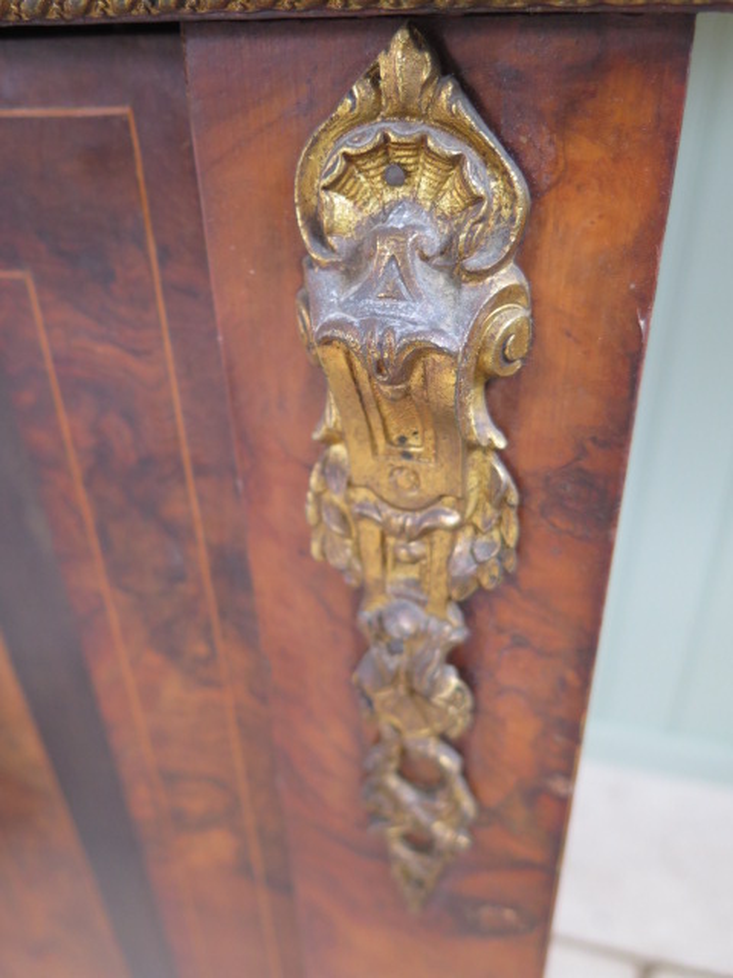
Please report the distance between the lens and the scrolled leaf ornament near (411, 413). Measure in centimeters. Its depth is about 29.4 centimeters.
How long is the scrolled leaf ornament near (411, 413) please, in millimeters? I'd say 190 millimeters.
